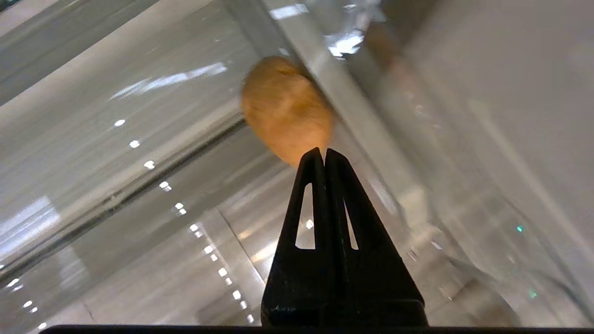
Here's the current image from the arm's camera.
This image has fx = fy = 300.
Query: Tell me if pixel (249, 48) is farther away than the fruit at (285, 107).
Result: yes
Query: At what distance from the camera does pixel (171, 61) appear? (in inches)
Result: It's 10.6 in away.
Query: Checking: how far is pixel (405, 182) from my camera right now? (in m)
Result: It's about 0.210 m away.
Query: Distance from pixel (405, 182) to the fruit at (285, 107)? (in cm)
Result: Around 9.8 cm, point to point.
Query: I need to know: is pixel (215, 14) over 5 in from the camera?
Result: yes
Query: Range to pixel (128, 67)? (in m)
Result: Roughly 0.267 m.
